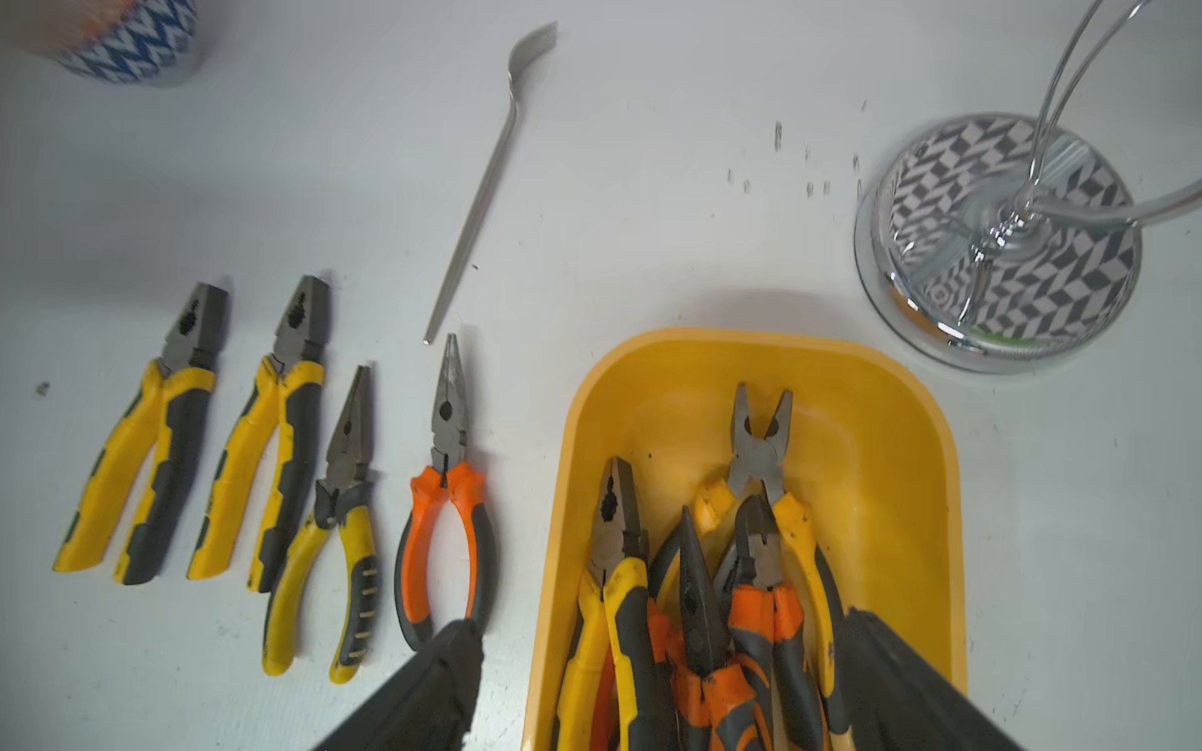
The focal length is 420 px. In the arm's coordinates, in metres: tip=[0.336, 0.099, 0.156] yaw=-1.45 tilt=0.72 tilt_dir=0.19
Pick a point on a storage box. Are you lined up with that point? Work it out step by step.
Storage box: pixel (747, 341)
Spot straight below the gripper: (650, 572)
Error right in the picture ≈ 0.044 m
Error up in the picture ≈ 0.093 m
Picture right, in the arm's axes = (cos(yaw), sin(yaw)) = (cos(-1.45), sin(-1.45)) = (0.121, -0.993)
Picture up, in the arm's axes = (-sin(yaw), cos(yaw)) = (0.993, 0.121)
Move = error right * picture right + error up * picture up = 0.044 * (0.121, -0.993) + 0.093 * (0.993, 0.121) = (0.098, -0.032) m
Goal = tip + move = (0.336, 0.099) + (0.098, -0.032) = (0.434, 0.067) m
Length of the move = sqrt(0.098^2 + (-0.032)^2) = 0.103 m
Lined up (within 0.02 m)? 0.103 >= 0.02, so no
